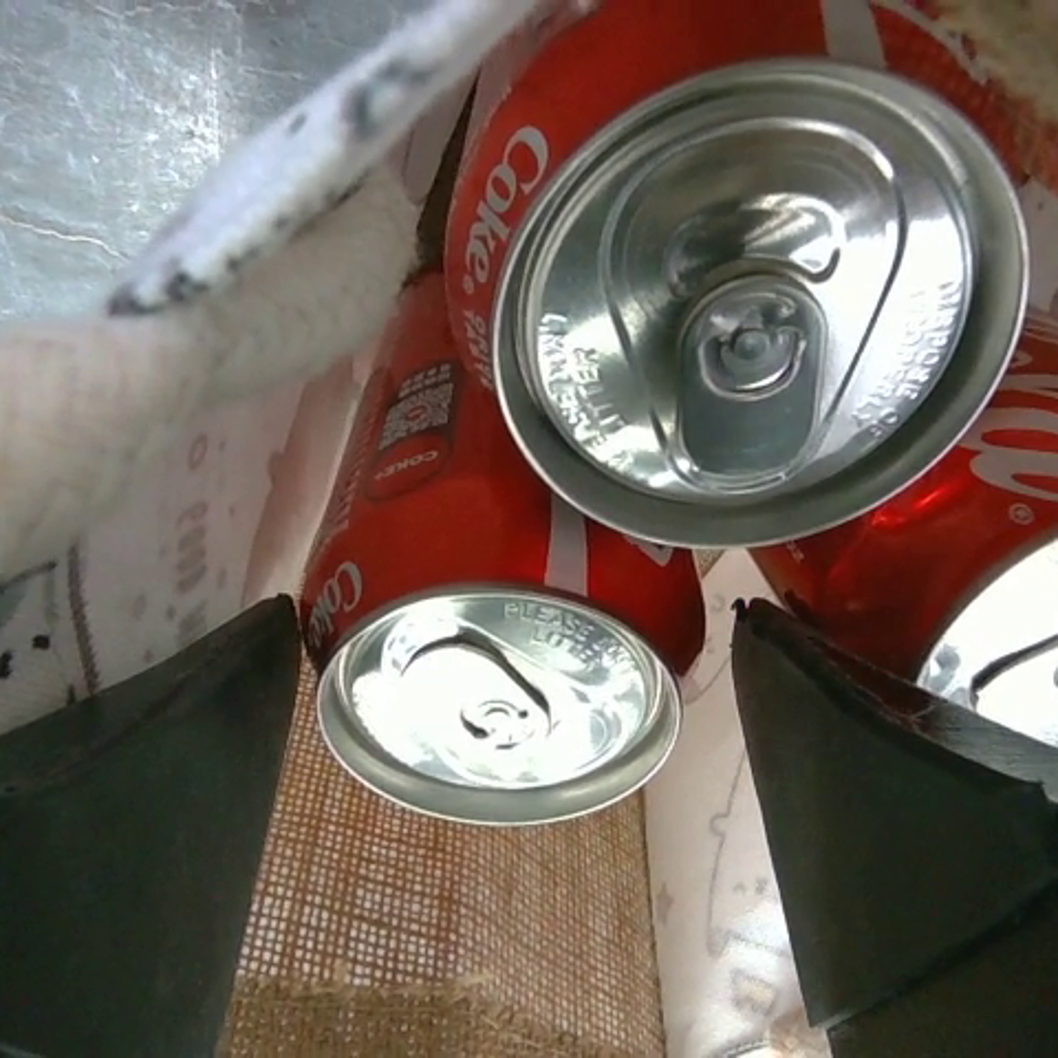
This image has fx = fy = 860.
1. Judging by the image, how wide do you think the shiny metallic cap near (761,303) is?
Looks like 5.4 centimetres.
2. How far away does the shiny metallic cap near (761,303) sit from the point where this was shot?
I'd say 8.5 centimetres.
